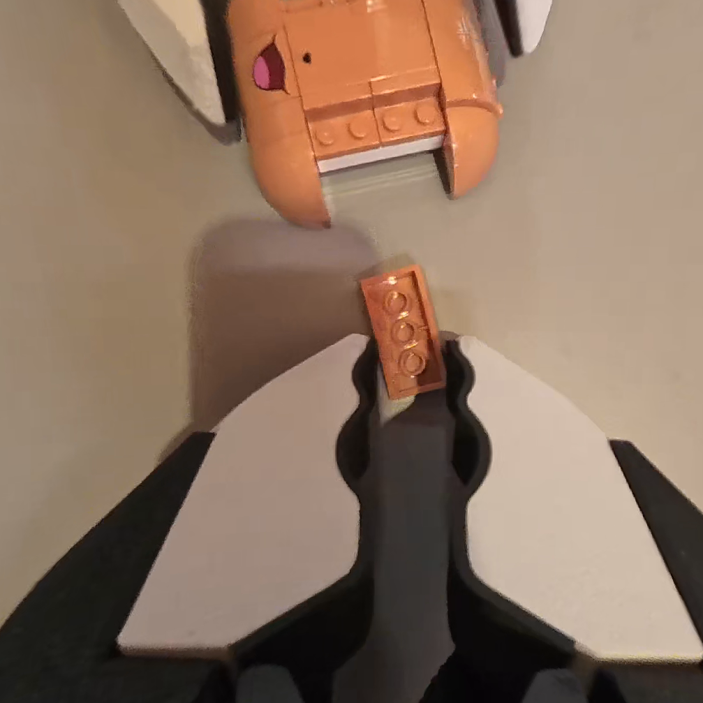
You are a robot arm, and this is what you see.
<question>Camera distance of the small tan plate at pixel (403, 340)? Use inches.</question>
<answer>approximately 6 in</answer>
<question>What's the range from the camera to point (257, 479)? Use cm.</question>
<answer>approximately 9 cm</answer>
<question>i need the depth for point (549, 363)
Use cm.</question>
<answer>approximately 14 cm</answer>
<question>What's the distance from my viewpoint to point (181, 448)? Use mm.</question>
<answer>approximately 94 mm</answer>
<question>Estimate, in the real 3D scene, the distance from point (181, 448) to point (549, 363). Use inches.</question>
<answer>approximately 4 in</answer>
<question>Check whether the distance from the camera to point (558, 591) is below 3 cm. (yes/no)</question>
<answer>no</answer>
